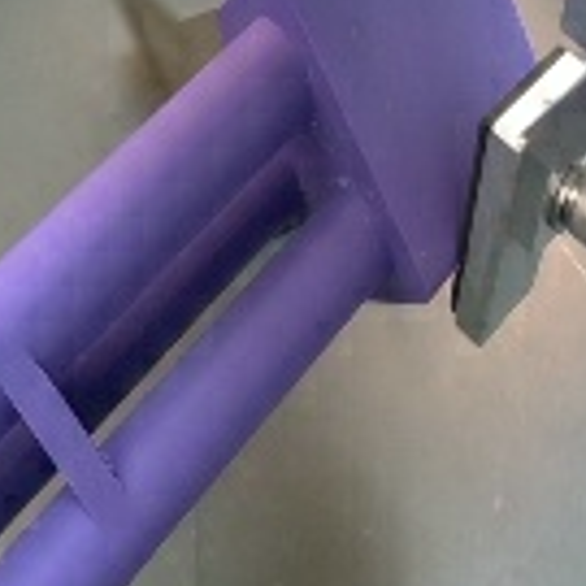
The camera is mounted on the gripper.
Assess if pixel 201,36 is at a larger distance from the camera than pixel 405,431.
Yes

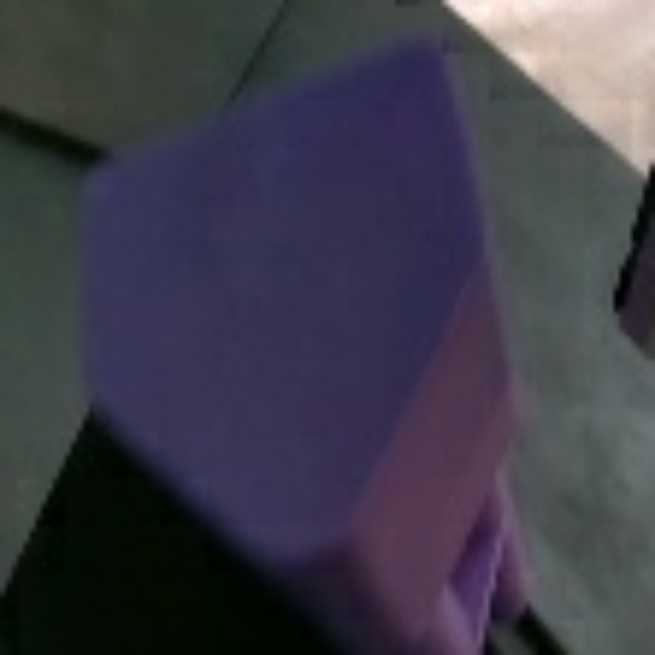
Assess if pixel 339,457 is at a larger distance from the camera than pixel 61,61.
No

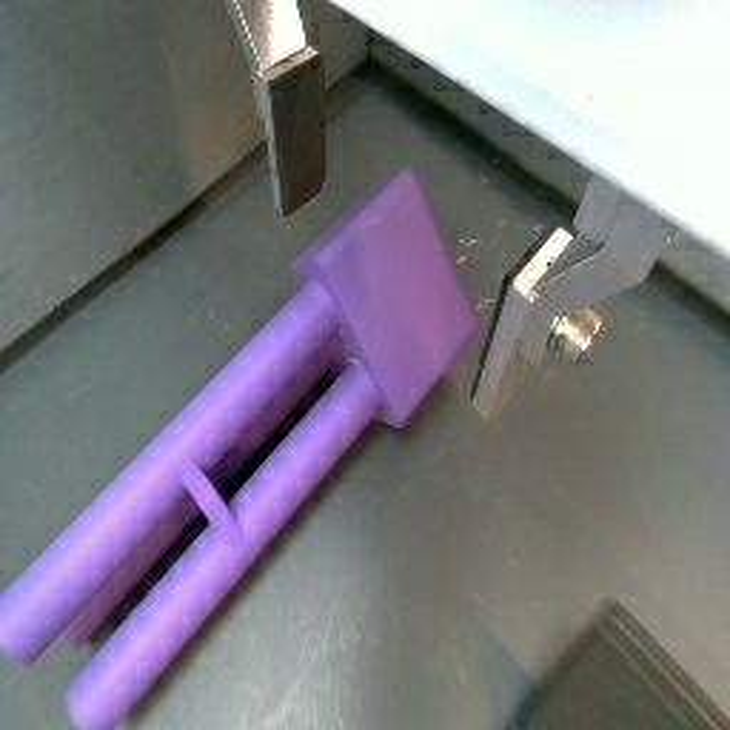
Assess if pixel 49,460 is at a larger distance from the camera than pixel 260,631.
Yes

